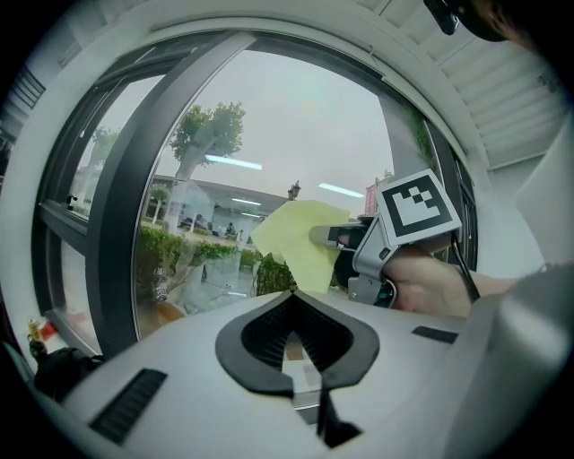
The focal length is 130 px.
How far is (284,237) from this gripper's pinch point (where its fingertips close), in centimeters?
13.1

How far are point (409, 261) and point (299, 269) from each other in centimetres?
15.4

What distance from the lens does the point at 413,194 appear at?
9.9 cm

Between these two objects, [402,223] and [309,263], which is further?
[309,263]

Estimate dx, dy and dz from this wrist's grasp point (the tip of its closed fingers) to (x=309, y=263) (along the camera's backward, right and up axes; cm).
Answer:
(-10.5, 2.7, -0.6)

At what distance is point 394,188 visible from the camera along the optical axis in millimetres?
113

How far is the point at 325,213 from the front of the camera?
0.23 m

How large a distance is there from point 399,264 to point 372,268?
26 millimetres

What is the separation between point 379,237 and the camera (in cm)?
11.4

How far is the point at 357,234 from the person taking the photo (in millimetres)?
151

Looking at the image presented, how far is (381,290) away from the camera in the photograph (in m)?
0.12

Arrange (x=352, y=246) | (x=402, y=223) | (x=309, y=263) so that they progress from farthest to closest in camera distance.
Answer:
1. (x=309, y=263)
2. (x=352, y=246)
3. (x=402, y=223)

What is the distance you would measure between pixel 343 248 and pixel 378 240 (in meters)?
0.06

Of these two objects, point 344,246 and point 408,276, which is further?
point 344,246

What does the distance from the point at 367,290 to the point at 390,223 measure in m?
0.07

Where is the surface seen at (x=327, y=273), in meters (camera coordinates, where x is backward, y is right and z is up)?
(-0.202, 0.062, -0.074)

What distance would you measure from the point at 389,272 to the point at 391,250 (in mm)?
27

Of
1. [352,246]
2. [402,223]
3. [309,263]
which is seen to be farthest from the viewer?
[309,263]

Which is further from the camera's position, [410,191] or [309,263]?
[309,263]

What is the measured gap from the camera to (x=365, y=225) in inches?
5.53

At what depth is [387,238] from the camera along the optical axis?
105 millimetres

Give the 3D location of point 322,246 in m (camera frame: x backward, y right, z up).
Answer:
(-0.214, 0.055, -0.031)

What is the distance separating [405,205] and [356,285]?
0.10m

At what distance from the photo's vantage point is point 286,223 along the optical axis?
238mm

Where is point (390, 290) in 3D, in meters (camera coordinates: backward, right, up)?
(-0.112, 0.105, -0.066)
